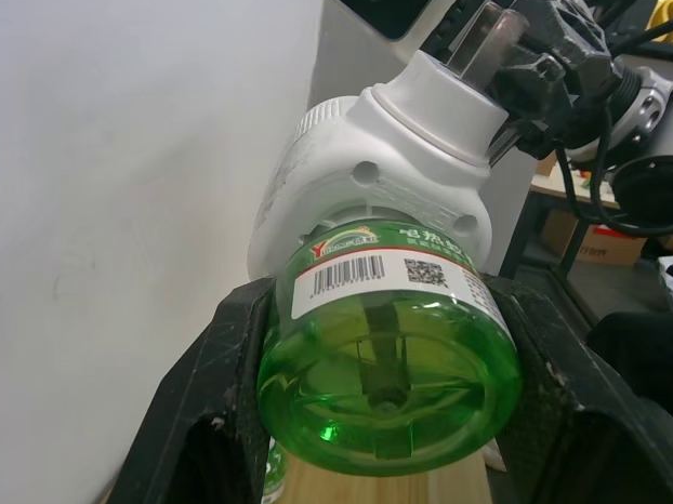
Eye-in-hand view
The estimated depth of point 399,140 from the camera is 9 centimetres.
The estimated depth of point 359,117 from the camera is 10 centimetres.
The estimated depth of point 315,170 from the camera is 9 centimetres.
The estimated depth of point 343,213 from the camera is 10 centimetres.
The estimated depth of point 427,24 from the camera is 12 centimetres.
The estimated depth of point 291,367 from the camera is 7 centimetres.
